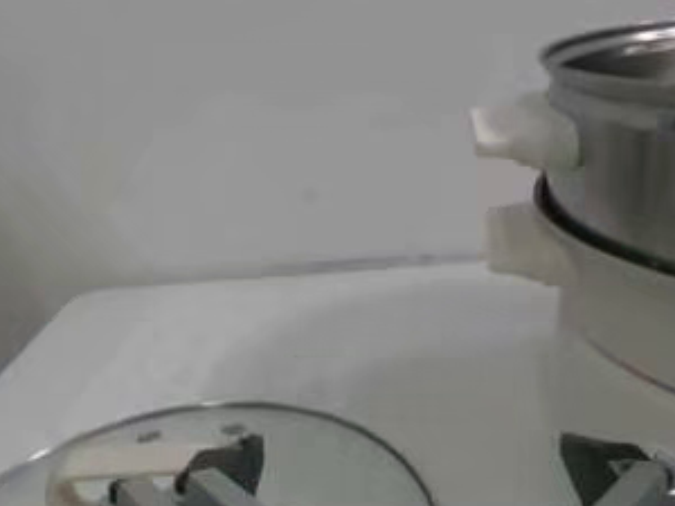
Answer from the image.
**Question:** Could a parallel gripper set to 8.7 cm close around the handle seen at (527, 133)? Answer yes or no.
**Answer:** yes

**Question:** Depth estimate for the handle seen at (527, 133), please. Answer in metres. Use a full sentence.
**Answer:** The camera sees the handle seen at (527, 133) at a depth of 0.331 m.

